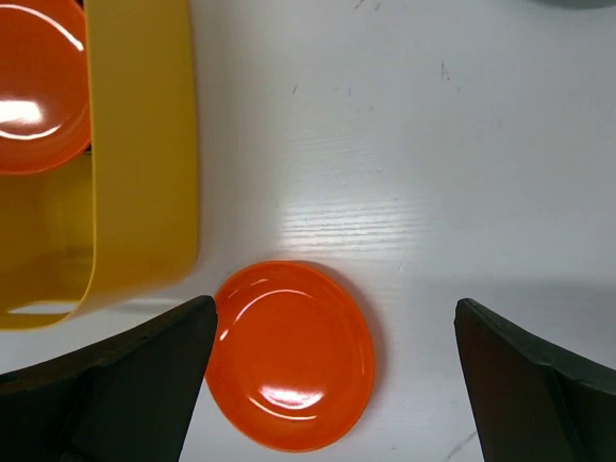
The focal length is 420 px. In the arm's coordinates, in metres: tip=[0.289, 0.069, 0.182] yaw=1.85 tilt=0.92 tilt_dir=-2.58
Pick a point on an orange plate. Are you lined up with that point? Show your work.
Orange plate: at (289, 375)
Going straight down, the gripper lands at: (421, 279)
Offset right in the image ≈ -0.104 m
Offset up in the image ≈ -0.079 m
Image right, in the arm's axes = (cos(yaw), sin(yaw)) = (cos(1.85), sin(1.85)) = (-0.276, 0.961)
Image up, in the arm's axes = (-sin(yaw), cos(yaw)) = (-0.961, -0.276)
Move = offset right × image right + offset up × image up = -0.104 × (-0.276, 0.961) + (-0.079) × (-0.961, -0.276) = (0.105, -0.078) m
New position = tip + move = (0.289, 0.069) + (0.105, -0.078) = (0.394, -0.009) m
Length of the move = √(0.105² + (-0.078)²) = 0.131 m
Lined up (within 0.02 m)? 0.131 ≥ 0.02, so no
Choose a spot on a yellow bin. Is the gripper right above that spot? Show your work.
Yellow bin: at (100, 231)
Going straight down, the gripper lands at: (421, 279)
Offset right in the image ≈ -0.176 m
Offset up in the image ≈ 0.031 m
Image right, in the arm's axes = (cos(yaw), sin(yaw)) = (cos(1.85), sin(1.85)) = (-0.276, 0.961)
Image up, in the arm's axes = (-sin(yaw), cos(yaw)) = (-0.961, -0.276)
Move = offset right × image right + offset up × image up = -0.176 × (-0.276, 0.961) + 0.031 × (-0.961, -0.276) = (0.019, -0.178) m
New position = tip + move = (0.289, 0.069) + (0.019, -0.178) = (0.308, -0.109) m
Length of the move = √(0.019² + (-0.178)²) = 0.179 m
Lined up (within 0.02 m)? 0.179 ≥ 0.02, so no
